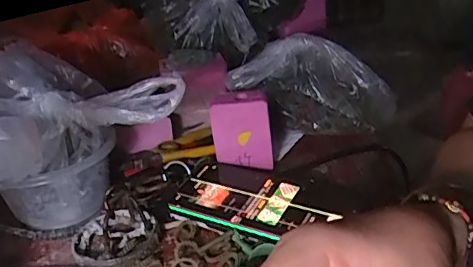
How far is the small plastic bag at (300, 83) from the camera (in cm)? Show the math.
Endpoints: (260, 52), (382, 126)
Physical span: about 15.2 cm
Span in pixels = sqrt((382 - 260)^2 + (126 - 52)^2) = 143 px
Focal length: about 490 px
Distance = focal length * physical span / span in pixels = 490 * 15.2 / 143 = 52.1 cm
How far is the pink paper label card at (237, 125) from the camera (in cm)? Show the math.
Endpoints: (242, 91), (242, 166)
Physical span: about 7.0 cm
Span in pixels = 166 - 91 = 75 px
Distance = focal length * physical span / span in pixels = 490 * 7.0 / 75 = 45.7 cm
